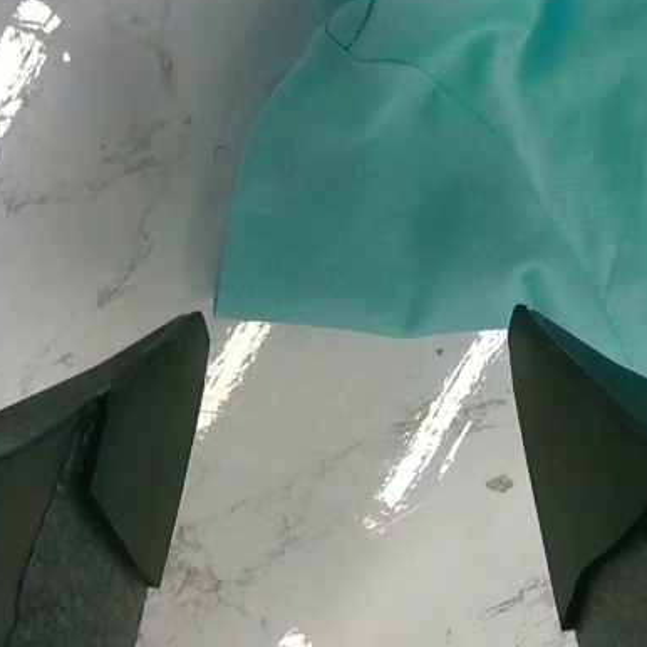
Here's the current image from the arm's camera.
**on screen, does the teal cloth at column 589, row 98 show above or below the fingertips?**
above

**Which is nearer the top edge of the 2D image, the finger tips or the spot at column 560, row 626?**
the finger tips

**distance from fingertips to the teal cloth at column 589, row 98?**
3.5 in

